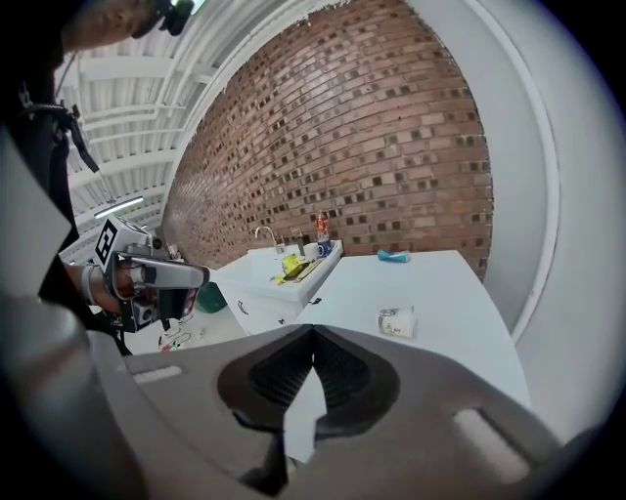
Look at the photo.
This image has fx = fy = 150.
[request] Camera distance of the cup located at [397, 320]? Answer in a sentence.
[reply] The cup located at [397, 320] sits about 30 centimetres away.
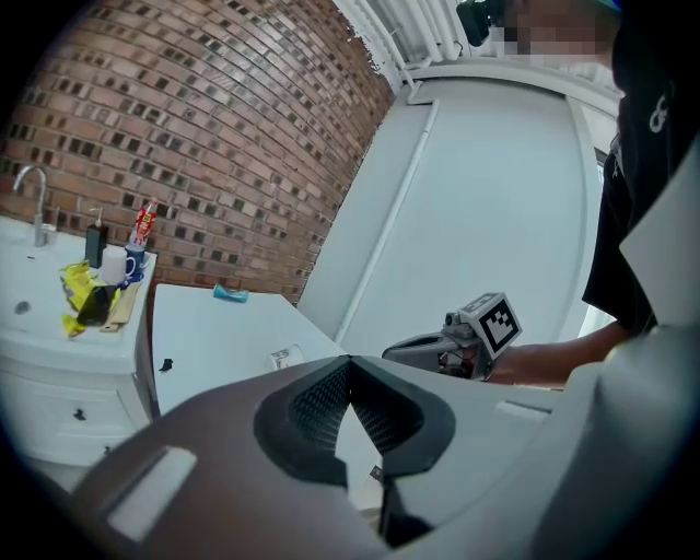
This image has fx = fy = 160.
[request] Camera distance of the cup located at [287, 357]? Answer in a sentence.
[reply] The cup located at [287, 357] sits about 39 centimetres away.
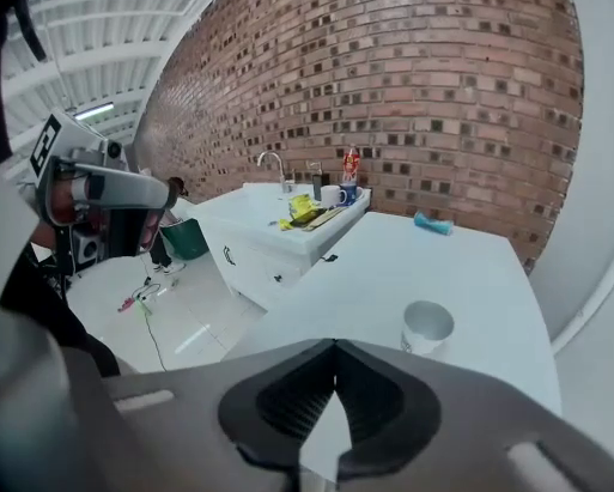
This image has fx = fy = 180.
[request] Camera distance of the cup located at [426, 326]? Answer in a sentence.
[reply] The cup located at [426, 326] sits about 24 centimetres away.
